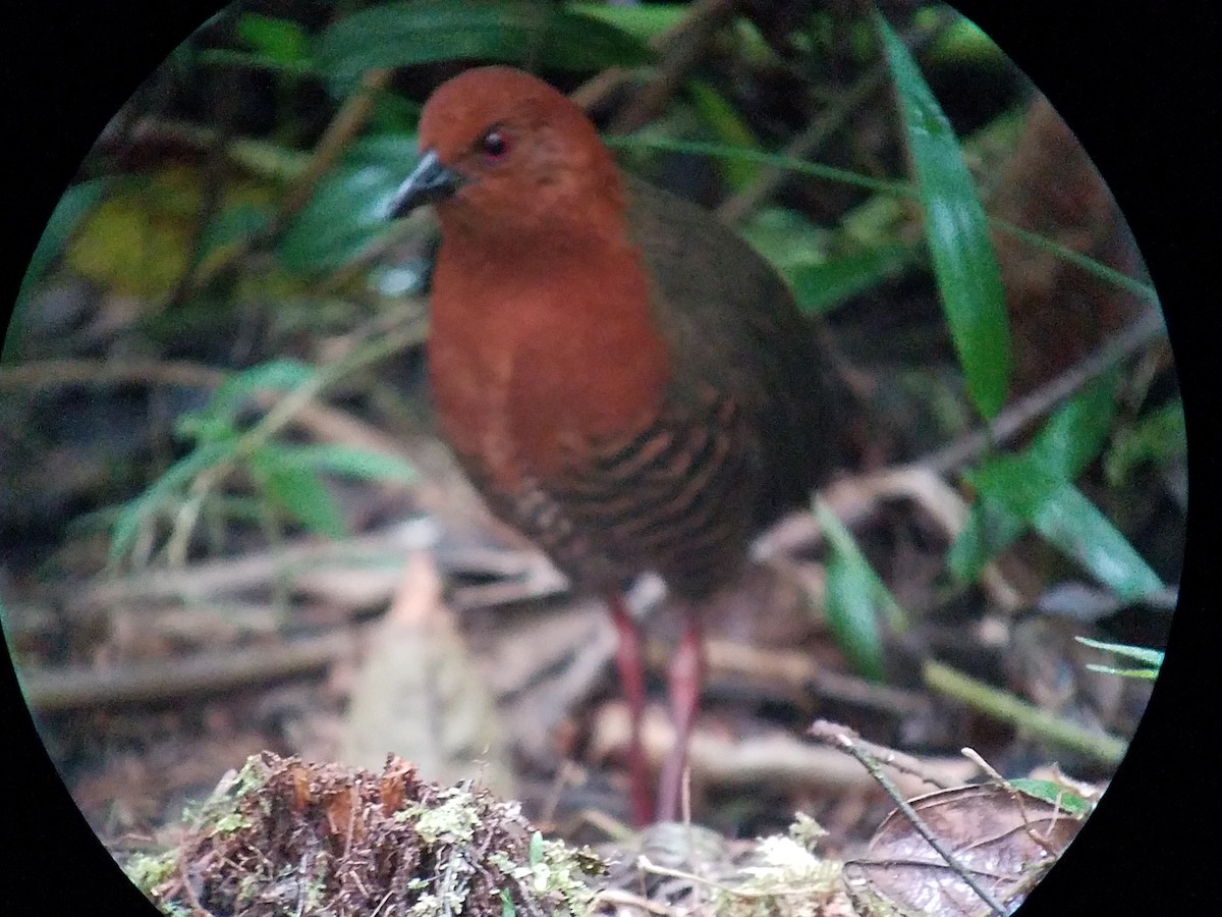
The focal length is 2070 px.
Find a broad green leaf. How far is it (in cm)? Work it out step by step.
Position in the image: (955, 233)
Opposite edges: (875, 13), (1000, 410)
Size in pixels = √((1000 - 875)² + (410 - 13)²) = 416 px
Actual size ≈ 8.0 cm
Depth = focal length · actual size / size in pixels = 2070 · 8.0 / 416 = 39.8 cm
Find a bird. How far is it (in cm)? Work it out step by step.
Position in the image: (607, 371)
Opposite edges: (485, 71), (674, 817)
Size in pixels = √((674 - 485)² + (817 - 71)²) = 770 px
Actual size ≈ 16.6 cm
Depth = focal length · actual size / size in pixels = 2070 · 16.6 / 770 = 44.6 cm
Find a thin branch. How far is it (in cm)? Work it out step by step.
Position in the image: (179, 673)
Opposite edges: (25, 696), (353, 647)
Size in pixels = √((353 - 25)² + (696 - 647)²) = 332 px
Actual size ≈ 7.8 cm
Depth = focal length · actual size / size in pixels = 2070 · 7.8 / 332 = 48.6 cm
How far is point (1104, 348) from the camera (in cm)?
40.3
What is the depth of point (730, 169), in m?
0.44
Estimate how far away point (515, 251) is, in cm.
42.8
